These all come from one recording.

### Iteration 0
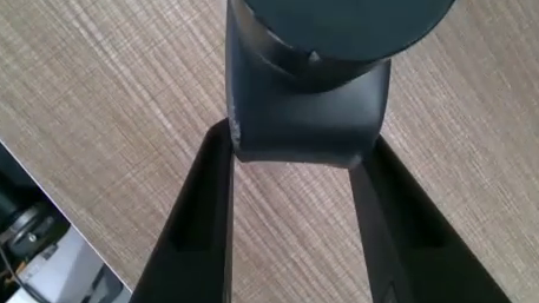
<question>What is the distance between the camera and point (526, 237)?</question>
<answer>0.201 m</answer>
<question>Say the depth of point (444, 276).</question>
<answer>0.077 m</answer>
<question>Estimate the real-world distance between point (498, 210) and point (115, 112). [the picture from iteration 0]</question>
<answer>0.192 m</answer>
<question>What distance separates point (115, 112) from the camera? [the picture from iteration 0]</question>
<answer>0.172 m</answer>

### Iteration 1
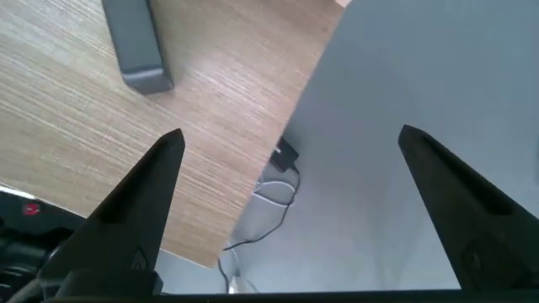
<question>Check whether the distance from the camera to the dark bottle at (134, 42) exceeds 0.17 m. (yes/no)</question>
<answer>Yes</answer>
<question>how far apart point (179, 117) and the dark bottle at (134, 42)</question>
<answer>0.079 m</answer>

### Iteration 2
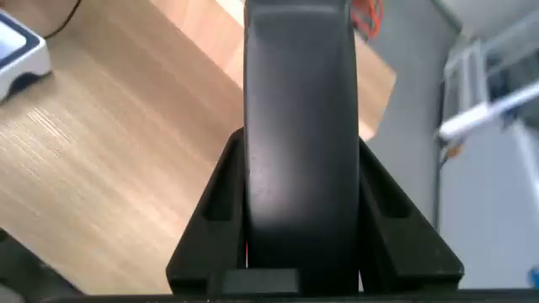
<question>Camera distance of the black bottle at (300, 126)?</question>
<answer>0.084 m</answer>
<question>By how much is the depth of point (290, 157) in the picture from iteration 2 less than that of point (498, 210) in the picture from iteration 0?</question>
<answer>0.113 m</answer>
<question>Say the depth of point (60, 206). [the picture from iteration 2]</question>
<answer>0.373 m</answer>
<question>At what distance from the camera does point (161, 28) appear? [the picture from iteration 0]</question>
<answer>0.174 m</answer>
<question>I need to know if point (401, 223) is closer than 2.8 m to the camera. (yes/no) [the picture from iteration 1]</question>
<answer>Yes</answer>
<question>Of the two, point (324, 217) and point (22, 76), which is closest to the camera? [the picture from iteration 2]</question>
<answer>Point (324, 217)</answer>
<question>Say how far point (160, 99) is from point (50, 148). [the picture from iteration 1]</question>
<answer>0.106 m</answer>
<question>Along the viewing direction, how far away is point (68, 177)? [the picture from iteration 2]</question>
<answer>0.390 m</answer>
